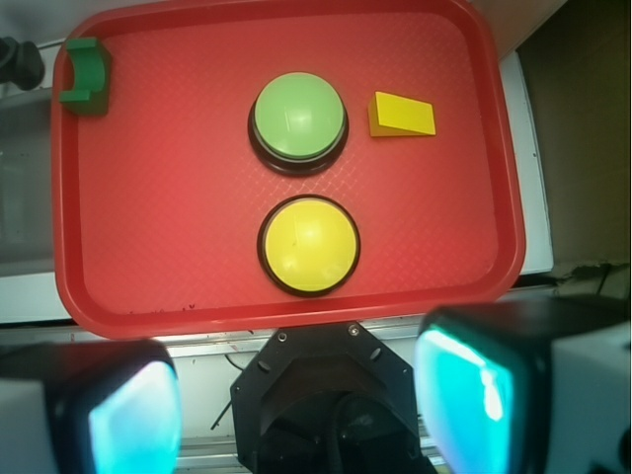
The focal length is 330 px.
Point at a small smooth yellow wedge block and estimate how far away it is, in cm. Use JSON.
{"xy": [396, 116], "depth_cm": 28.1}
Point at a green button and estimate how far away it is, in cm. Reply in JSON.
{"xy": [299, 111], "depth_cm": 25.4}
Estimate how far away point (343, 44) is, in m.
0.297
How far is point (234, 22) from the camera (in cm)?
29.4
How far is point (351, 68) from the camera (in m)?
0.296
